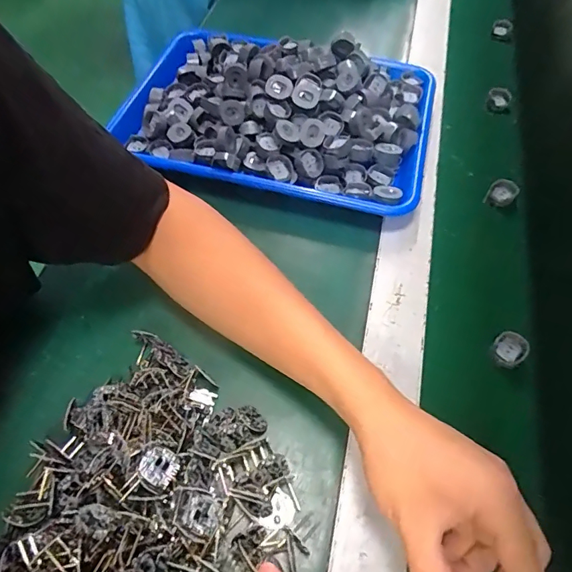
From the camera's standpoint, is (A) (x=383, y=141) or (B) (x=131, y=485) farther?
(A) (x=383, y=141)

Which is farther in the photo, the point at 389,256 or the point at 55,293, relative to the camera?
the point at 389,256

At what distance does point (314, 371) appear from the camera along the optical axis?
29.9 cm

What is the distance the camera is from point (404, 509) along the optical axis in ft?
0.840

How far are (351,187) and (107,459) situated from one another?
332mm

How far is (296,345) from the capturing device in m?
0.308

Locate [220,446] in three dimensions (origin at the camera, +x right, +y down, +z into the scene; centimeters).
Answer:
(-4.7, 11.6, 32.7)

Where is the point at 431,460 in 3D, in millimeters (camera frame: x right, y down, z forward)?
(81, 98, 255)

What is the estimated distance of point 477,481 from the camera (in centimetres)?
24.4

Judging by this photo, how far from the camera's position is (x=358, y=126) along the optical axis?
19.06 inches

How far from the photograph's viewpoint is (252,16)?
794mm

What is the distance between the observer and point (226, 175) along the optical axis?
45.0 centimetres

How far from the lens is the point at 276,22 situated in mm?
784

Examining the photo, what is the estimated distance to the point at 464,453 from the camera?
0.255 m

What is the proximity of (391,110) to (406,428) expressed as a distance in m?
0.387

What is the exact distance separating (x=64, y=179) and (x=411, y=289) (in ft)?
0.955

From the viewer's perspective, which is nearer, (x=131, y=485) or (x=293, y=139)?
(x=131, y=485)

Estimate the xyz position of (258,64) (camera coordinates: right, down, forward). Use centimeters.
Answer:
(-3.2, -25.9, 53.0)

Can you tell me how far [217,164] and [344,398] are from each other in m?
0.277

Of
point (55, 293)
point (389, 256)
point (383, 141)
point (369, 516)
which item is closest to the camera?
point (369, 516)

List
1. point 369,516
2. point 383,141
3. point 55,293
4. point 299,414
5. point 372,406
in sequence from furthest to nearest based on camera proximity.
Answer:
point 383,141, point 55,293, point 299,414, point 369,516, point 372,406

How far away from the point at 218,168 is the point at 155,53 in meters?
0.742
